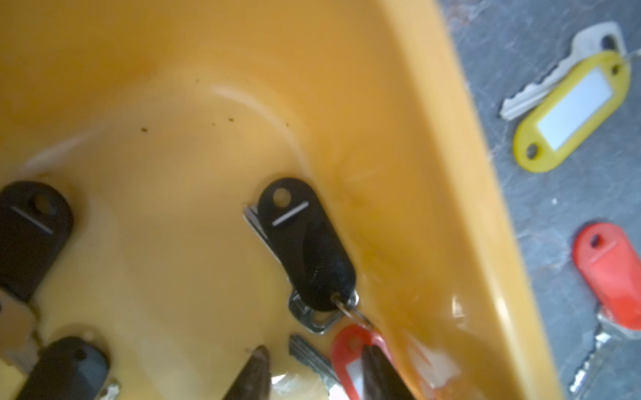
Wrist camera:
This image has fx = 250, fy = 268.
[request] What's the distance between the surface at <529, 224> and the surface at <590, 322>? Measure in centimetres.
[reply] 5.4 cm
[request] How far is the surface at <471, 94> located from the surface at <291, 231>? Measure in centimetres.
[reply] 8.3 cm
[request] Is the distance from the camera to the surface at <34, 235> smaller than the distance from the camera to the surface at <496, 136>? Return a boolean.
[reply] true
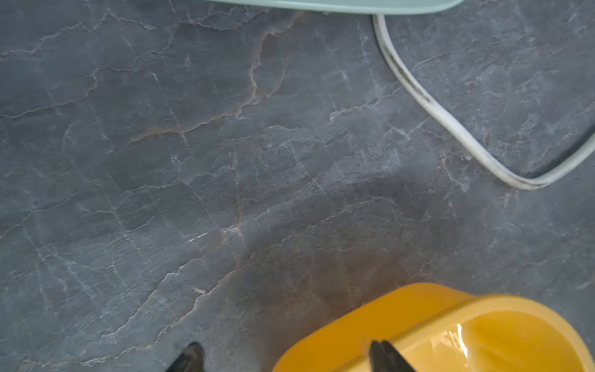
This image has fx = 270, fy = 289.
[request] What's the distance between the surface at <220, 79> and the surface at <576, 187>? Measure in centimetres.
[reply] 25.6 cm
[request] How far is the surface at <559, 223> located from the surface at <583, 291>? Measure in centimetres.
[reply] 5.1 cm
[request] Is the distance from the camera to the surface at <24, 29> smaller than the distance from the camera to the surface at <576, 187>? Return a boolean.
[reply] true
